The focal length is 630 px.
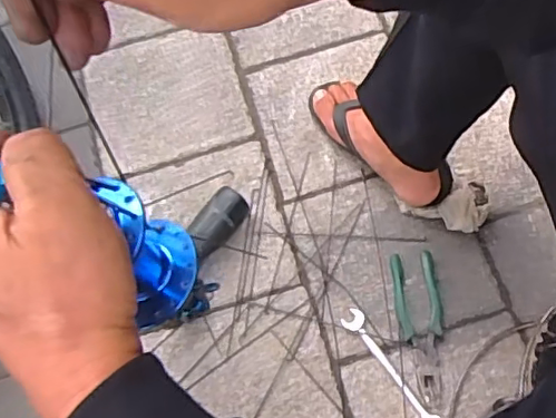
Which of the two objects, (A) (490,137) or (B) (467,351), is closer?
(B) (467,351)

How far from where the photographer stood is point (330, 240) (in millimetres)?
901

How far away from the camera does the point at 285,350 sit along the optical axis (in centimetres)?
84.1

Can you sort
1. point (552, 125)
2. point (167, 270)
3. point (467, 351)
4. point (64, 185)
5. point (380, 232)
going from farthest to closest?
point (380, 232), point (467, 351), point (552, 125), point (167, 270), point (64, 185)

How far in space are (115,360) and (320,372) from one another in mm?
588

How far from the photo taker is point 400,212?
0.905m

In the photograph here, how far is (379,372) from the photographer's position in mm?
810

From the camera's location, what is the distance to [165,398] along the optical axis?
27.4cm

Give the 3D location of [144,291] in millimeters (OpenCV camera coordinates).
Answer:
(-76, 47, 365)

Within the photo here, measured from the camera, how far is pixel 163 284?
37.1 centimetres

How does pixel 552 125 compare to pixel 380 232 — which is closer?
pixel 552 125

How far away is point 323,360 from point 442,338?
16.1 cm

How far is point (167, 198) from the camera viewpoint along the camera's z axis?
3.179 feet

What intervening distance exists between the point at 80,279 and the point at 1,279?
30 millimetres

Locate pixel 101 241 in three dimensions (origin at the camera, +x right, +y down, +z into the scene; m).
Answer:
(-0.071, 0.013, 0.264)

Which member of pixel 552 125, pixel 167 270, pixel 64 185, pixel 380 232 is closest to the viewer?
pixel 64 185

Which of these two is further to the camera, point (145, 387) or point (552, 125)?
point (552, 125)

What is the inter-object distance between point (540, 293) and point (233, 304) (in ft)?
1.379

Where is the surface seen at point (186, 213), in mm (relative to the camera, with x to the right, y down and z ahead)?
(-133, 7, 948)

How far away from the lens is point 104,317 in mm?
268

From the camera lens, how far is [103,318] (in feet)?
0.877

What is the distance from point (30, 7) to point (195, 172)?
718 mm

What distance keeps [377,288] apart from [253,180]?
0.818 feet
